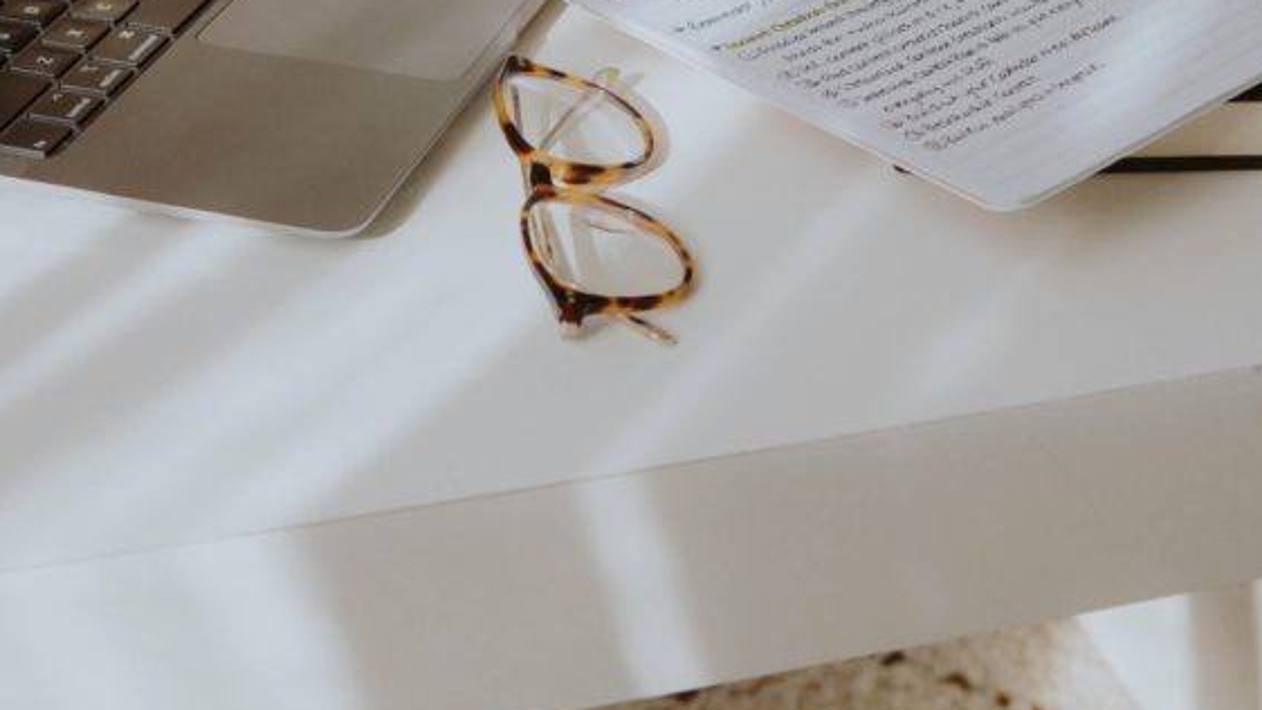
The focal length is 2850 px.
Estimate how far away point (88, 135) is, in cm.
75.6
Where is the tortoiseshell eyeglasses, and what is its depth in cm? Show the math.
Position in the image: (573, 201)
Edge pixels: (524, 57), (659, 342)
Apparent size = √((659 − 524)² + (342 − 57)²) = 315 px
Real size ≈ 8.3 cm
Distance from the camera = focal length × real size / apparent size = 2850 × 8.3 / 315 = 75.1 cm
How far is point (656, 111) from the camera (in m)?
0.795
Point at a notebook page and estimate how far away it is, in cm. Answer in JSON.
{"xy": [926, 10], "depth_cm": 78.1}
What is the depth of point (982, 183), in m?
0.715
